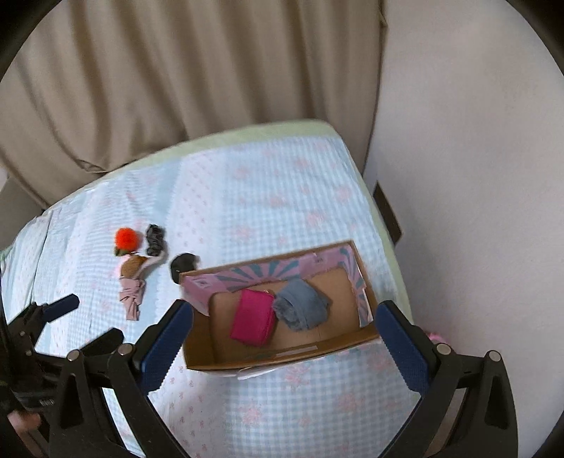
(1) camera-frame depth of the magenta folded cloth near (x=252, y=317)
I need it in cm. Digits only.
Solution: 34.7
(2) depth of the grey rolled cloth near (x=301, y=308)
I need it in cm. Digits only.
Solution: 32.5
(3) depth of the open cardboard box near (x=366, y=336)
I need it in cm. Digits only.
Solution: 26.8
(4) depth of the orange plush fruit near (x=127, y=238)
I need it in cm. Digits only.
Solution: 47.0
